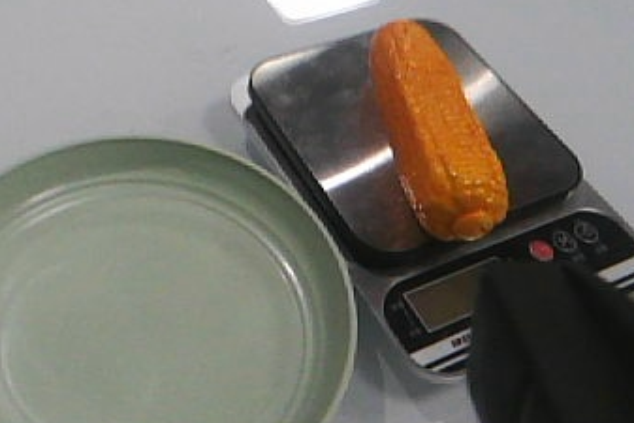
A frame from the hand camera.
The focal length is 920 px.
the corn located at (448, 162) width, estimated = 4.1 cm
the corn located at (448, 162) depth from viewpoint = 41.0 cm
